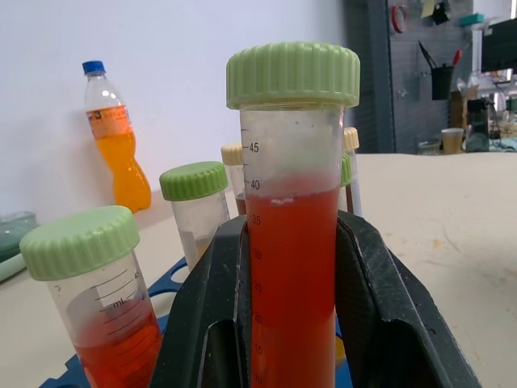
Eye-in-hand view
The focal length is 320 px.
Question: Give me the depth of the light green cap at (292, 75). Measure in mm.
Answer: 65 mm.

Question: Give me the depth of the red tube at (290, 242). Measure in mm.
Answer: 76 mm.

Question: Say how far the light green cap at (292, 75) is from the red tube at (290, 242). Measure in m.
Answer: 0.038 m.

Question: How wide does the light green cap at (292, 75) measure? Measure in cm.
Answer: 1.4 cm.

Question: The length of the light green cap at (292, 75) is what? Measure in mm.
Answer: 31 mm.

